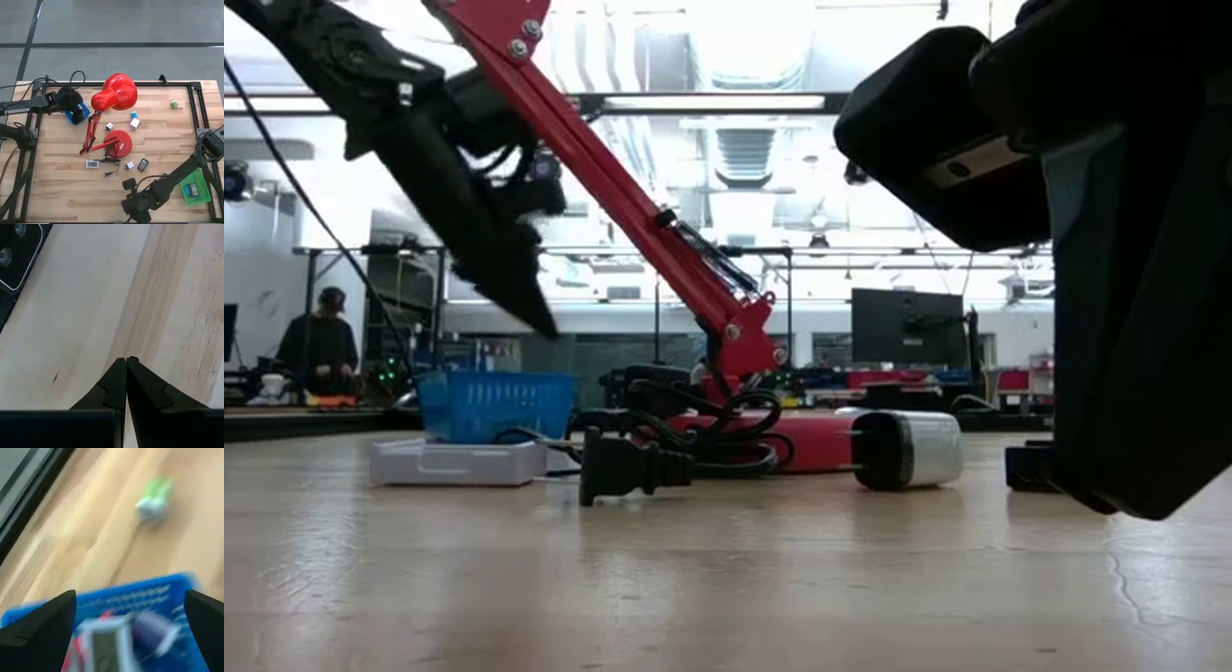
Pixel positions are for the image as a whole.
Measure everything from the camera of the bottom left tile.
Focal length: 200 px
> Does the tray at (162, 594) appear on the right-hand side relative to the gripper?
Yes
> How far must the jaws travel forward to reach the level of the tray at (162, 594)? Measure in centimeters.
5.0 centimeters ahead.
